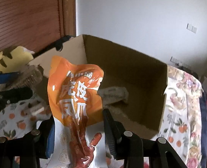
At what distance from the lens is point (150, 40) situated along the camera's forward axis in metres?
1.660

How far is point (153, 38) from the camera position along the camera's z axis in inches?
63.53

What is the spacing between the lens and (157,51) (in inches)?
66.95

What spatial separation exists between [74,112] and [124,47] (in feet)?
0.974

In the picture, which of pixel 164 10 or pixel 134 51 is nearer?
pixel 134 51

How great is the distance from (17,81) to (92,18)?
203.8cm

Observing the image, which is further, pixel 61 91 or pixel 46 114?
pixel 46 114

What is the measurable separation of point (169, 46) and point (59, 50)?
1.784 meters

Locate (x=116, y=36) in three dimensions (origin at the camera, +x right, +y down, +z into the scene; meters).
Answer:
(0.249, -0.796, 1.862)

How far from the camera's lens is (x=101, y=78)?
144mm

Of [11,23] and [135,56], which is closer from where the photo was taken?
[135,56]

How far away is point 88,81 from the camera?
0.127 m

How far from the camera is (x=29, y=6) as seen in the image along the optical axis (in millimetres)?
583

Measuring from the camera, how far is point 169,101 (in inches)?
28.75

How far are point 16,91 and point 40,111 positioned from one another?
176 millimetres

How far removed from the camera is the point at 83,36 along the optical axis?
15.39 inches

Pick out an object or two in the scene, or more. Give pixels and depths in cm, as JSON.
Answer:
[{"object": "small pale wrapped snack", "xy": [36, 109], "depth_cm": 27.9}]

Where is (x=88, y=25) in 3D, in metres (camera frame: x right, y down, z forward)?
(-0.242, -1.075, 1.937)
